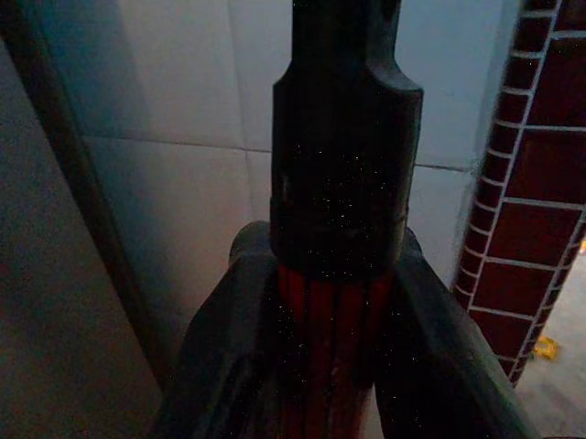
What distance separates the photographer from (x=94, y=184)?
0.385 metres

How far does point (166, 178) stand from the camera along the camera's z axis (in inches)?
13.91

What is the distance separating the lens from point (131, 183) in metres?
0.372

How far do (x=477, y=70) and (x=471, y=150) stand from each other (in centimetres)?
4.9

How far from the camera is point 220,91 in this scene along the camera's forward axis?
0.925 ft

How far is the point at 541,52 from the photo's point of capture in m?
0.197

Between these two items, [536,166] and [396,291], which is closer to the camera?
[396,291]

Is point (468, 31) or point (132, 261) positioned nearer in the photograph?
point (468, 31)

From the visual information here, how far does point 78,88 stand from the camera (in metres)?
0.327

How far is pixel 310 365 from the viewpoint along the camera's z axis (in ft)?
0.233

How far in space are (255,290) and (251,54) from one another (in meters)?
0.231

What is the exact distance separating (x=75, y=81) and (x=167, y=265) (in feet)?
0.674

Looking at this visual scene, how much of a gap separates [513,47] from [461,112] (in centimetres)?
4.2

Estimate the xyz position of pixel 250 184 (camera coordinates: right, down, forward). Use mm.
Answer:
(-38, -29, 323)

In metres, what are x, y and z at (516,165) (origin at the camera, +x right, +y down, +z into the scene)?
(0.138, -0.032, 0.232)

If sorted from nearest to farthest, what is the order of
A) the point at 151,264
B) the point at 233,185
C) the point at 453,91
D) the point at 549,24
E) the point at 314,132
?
the point at 314,132 < the point at 549,24 < the point at 453,91 < the point at 233,185 < the point at 151,264

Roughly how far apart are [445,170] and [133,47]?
0.819 feet

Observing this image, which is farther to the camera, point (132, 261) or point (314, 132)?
point (132, 261)

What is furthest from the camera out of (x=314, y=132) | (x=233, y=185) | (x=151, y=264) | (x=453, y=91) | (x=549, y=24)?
(x=151, y=264)

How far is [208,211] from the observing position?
359 mm

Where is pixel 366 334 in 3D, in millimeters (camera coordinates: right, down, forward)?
(13, 21, 67)

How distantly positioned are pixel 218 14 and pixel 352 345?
0.820 ft

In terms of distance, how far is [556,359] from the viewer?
0.928 m
